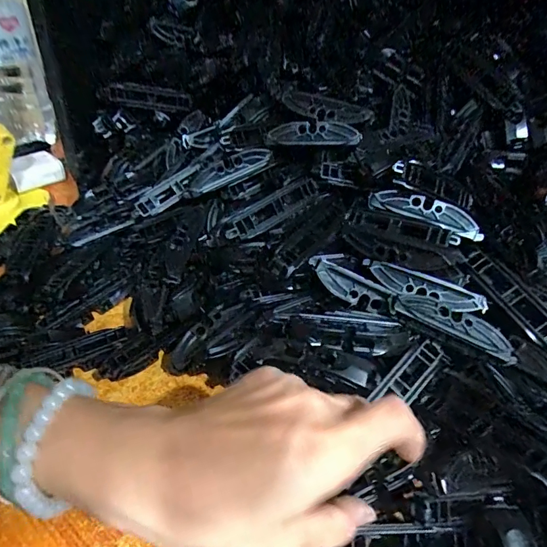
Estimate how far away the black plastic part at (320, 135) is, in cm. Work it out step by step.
Edge pixels: (267, 135), (362, 136)
True span: about 7.7 cm
Span in pixels = sqrt((362 - 267)^2 + (136 - 135)^2) = 95 px
Focal length: about 420 px
Distance = focal length * true span / span in pixels = 420 * 7.7 / 95 = 34.0 cm
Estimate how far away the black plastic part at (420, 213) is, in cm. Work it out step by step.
Edge pixels: (368, 197), (484, 235)
True span: about 8.8 cm
Span in pixels = sqrt((484 - 368)^2 + (235 - 197)^2) = 122 px
Distance = focal length * true span / span in pixels = 420 * 8.8 / 122 = 30.3 cm
